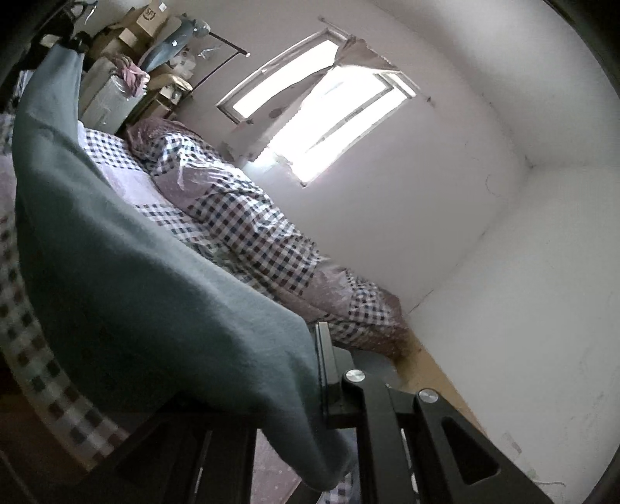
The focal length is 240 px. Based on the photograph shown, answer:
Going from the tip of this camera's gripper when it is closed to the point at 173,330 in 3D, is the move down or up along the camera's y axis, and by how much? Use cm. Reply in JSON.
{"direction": "up", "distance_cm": 1.8}

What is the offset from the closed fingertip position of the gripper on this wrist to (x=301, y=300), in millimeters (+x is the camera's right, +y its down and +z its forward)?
(-21, 112, 983)

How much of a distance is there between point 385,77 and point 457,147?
0.79m

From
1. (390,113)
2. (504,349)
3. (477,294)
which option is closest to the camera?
(504,349)

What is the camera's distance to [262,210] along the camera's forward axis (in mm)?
1175

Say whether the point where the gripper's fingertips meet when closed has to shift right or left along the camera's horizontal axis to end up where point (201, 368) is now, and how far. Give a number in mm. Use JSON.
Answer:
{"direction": "left", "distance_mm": 32}

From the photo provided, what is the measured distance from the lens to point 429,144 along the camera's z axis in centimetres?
140.4

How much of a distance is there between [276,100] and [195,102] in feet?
2.21

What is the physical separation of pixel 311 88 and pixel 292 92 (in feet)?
0.44

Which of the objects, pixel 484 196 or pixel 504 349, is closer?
pixel 504 349

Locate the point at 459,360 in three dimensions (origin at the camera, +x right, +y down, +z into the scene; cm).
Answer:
(76.2, 45.4, 94.5)

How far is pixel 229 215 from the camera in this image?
102.1 cm

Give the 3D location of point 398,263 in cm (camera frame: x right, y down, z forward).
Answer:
(64.8, -4.0, 158.2)

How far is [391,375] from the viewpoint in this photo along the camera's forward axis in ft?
3.40

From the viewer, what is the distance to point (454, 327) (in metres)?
1.15

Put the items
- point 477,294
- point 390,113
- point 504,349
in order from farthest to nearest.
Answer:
point 390,113
point 477,294
point 504,349

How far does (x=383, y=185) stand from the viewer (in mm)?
1486

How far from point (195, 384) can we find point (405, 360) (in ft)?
4.50

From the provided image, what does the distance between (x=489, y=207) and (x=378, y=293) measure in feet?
4.13

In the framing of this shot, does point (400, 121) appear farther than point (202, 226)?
Yes

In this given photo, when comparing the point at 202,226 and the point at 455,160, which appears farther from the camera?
the point at 455,160

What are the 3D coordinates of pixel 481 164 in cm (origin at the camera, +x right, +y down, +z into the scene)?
(141.6, -83.6, 139.8)

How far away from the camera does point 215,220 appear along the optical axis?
1008mm

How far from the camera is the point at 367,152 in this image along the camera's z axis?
1.45 m

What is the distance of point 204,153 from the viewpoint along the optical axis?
1.19 meters

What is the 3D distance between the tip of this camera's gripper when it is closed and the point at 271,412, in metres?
0.07

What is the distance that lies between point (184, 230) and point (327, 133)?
4.067 ft
